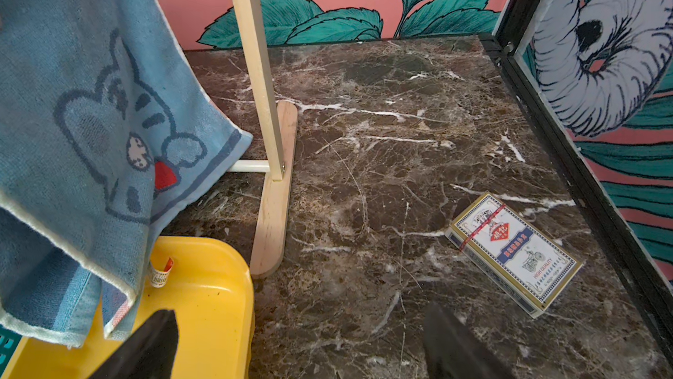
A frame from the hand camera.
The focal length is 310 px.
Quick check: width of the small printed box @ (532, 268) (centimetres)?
Roughly 6.1 centimetres.
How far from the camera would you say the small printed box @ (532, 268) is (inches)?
Roughly 10.1 inches.
